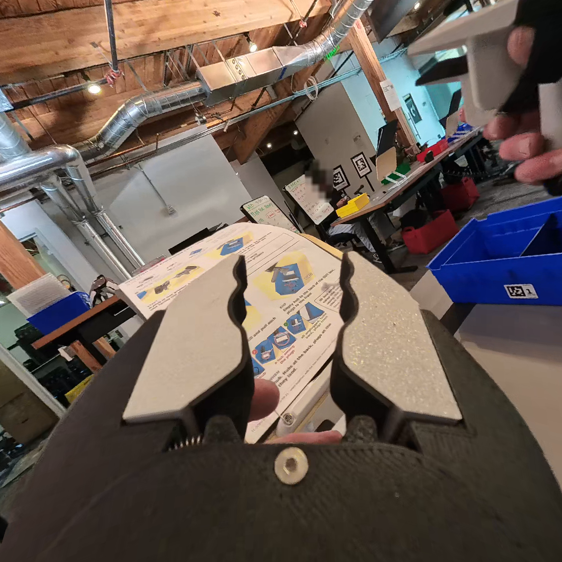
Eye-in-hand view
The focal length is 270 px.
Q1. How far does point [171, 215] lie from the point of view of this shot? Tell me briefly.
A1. 4.38 metres.

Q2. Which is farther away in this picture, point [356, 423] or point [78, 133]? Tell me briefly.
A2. Looks like point [78, 133].

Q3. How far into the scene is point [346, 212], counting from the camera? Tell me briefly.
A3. Its depth is about 2.72 metres.

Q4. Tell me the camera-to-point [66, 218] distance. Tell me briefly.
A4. Approximately 3.69 metres.

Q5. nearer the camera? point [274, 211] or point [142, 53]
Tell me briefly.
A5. The nearer one is point [274, 211].

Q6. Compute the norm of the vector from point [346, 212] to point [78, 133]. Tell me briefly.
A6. 3.33 metres

